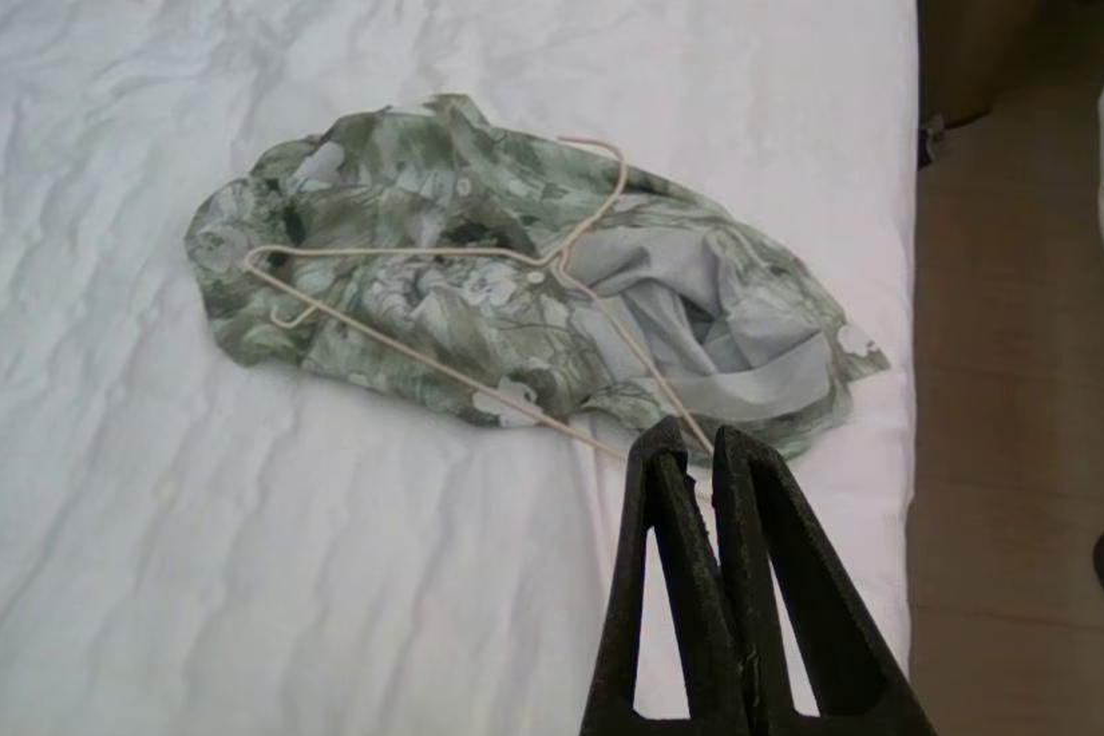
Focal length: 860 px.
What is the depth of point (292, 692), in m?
0.53
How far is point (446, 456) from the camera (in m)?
0.60
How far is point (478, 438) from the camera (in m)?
0.61
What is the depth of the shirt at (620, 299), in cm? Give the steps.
True size ≈ 53.4 cm
Opposite edges: (213, 194), (884, 367)
Apparent size = √((884 - 213)² + (367 - 194)²) = 693 px
Depth = focal length · true size / apparent size = 860 · 53.4 / 693 = 66.3 cm
